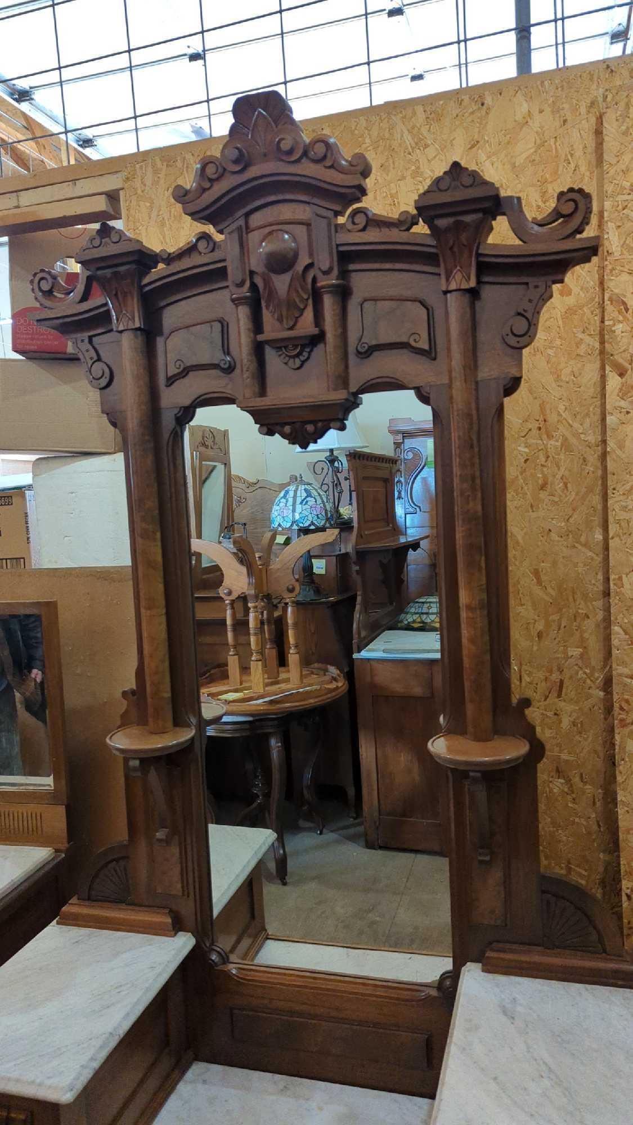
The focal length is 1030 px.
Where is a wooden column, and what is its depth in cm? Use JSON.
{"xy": [470, 515], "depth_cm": 197.8}
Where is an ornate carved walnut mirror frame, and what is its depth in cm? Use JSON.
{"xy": [296, 388], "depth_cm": 205.3}
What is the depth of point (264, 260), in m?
2.00
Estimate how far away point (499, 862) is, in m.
2.04
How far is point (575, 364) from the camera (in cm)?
264.9
